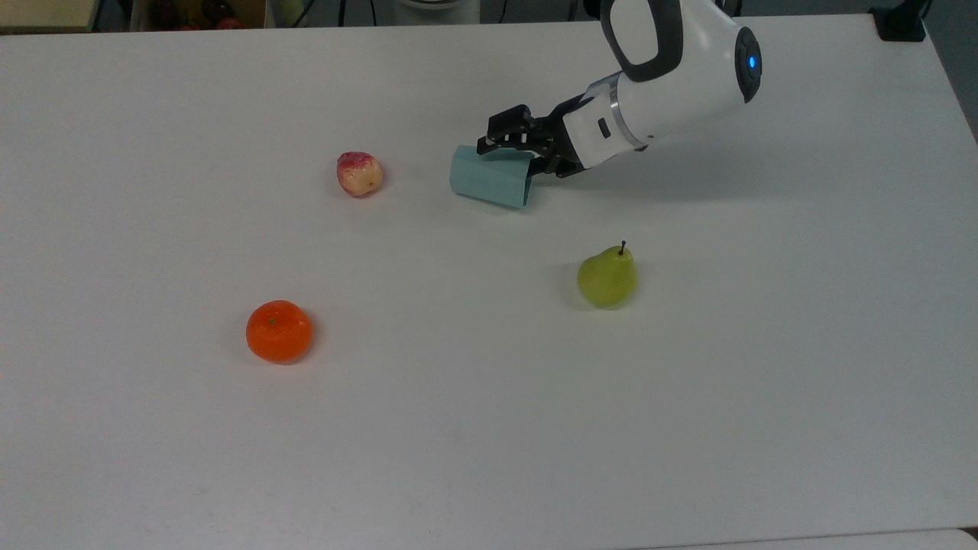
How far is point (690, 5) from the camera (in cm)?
65.8
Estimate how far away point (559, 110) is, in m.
0.805
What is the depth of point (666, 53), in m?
0.670
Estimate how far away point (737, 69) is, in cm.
65.0
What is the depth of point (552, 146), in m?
0.848
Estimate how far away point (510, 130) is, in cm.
81.9
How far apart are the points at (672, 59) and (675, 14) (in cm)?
4.2
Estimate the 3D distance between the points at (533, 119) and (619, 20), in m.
0.169
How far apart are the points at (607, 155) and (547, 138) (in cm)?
11.8
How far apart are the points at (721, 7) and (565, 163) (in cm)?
27.7
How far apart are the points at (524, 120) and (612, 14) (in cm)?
16.4
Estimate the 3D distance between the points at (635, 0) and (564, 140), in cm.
18.4
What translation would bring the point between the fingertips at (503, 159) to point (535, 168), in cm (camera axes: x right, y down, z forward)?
4.4, 1.1, 1.0
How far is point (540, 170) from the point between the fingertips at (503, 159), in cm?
5.2
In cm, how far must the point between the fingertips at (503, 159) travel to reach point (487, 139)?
6.0
